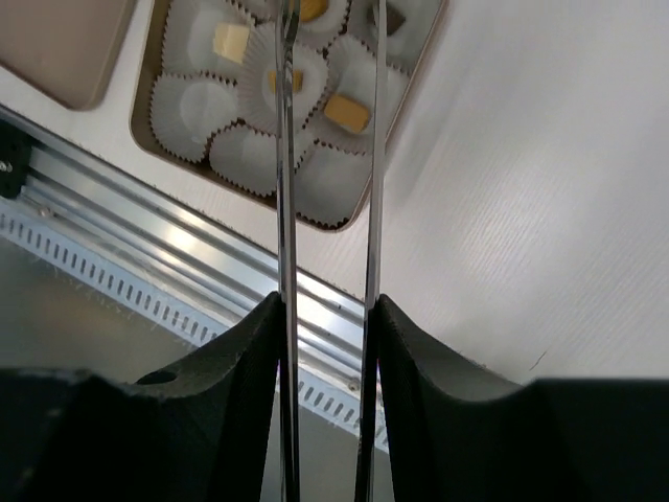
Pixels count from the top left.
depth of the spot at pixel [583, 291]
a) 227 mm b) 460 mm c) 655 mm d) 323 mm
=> d) 323 mm
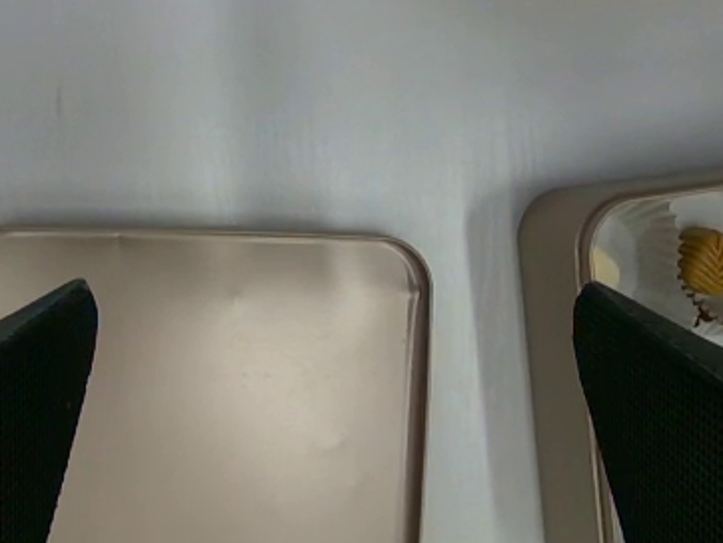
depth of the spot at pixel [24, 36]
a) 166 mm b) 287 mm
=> b) 287 mm
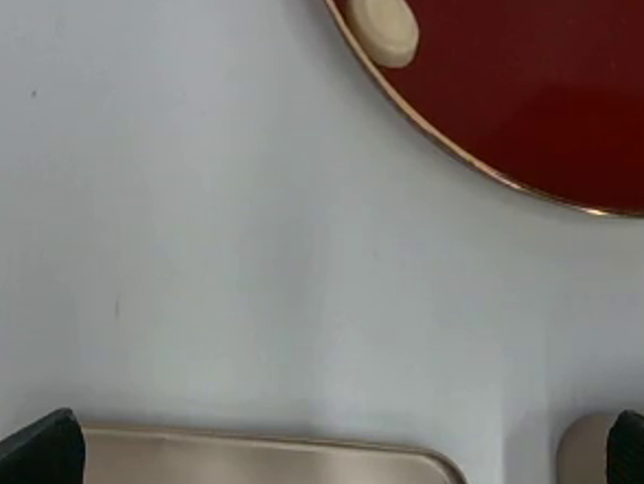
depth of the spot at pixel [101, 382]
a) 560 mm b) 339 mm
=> b) 339 mm
